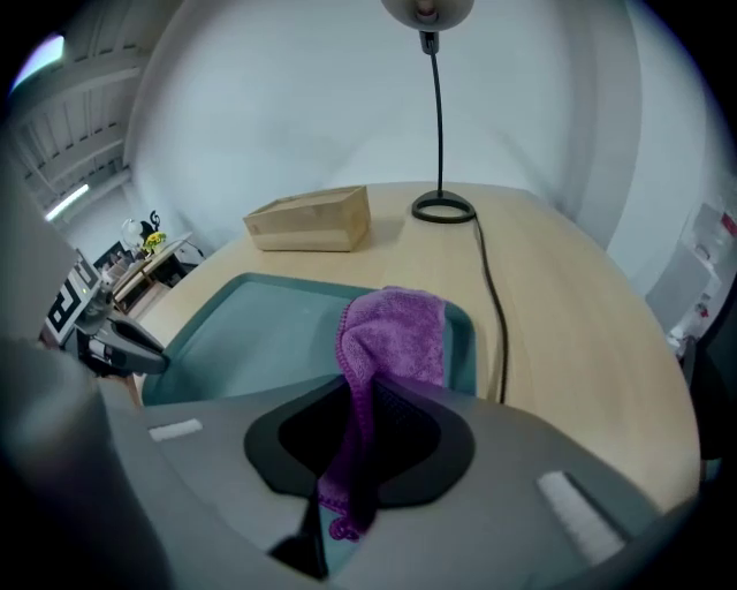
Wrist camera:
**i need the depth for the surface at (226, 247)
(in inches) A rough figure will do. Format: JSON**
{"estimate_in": 17}

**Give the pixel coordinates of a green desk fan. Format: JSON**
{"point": null}

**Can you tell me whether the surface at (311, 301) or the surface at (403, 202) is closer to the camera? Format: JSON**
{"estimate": "surface at (311, 301)"}

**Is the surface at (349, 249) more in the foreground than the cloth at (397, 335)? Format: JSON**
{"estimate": false}

